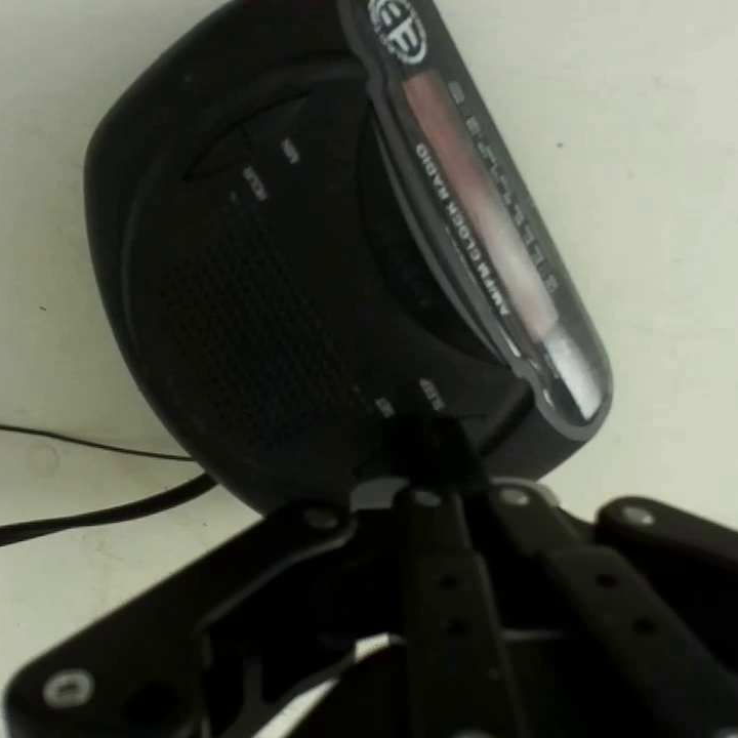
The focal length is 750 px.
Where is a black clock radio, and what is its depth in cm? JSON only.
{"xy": [339, 295], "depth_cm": 16.3}
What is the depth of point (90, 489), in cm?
23.4
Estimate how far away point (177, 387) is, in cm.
17.4
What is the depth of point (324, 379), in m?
0.169
